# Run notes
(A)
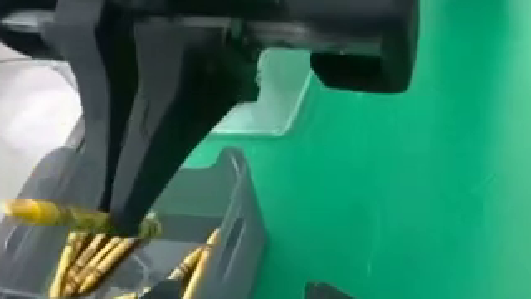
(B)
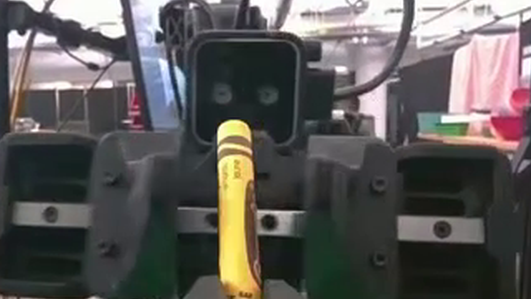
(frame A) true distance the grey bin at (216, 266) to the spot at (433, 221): 161 mm
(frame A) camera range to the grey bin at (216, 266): 328 mm
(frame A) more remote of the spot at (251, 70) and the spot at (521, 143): the spot at (521, 143)
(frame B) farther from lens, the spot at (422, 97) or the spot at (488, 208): the spot at (422, 97)
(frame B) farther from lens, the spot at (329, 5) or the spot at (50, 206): the spot at (329, 5)
